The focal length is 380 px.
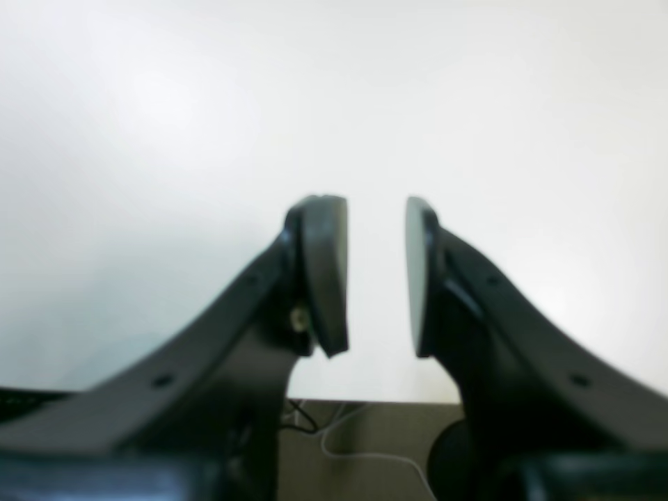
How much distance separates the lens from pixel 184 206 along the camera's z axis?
0.185 metres

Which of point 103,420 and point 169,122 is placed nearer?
point 103,420

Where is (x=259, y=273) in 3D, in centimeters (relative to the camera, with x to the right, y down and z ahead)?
(-1.7, 0.5, 9.0)

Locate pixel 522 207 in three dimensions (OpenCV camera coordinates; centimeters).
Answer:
(9.6, -2.2, 18.6)

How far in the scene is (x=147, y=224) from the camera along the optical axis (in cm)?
18.4

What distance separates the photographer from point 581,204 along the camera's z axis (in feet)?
0.611

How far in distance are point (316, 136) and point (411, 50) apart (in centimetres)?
7.0

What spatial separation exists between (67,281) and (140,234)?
0.036 meters

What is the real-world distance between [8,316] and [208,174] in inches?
4.10

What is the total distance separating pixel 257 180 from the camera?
0.614ft

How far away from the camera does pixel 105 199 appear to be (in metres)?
0.185

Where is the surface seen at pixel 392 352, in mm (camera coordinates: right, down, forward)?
(28, 48, 178)

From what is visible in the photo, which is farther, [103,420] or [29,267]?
[29,267]

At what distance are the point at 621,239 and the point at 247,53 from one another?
214 mm

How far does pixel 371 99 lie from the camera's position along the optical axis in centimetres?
19.4

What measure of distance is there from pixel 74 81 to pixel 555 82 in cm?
24.3

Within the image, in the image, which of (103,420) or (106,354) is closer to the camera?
(103,420)

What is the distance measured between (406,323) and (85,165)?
0.165 metres

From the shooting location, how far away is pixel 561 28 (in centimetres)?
20.1

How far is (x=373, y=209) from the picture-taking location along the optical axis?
187 mm

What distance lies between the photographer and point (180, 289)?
0.180m
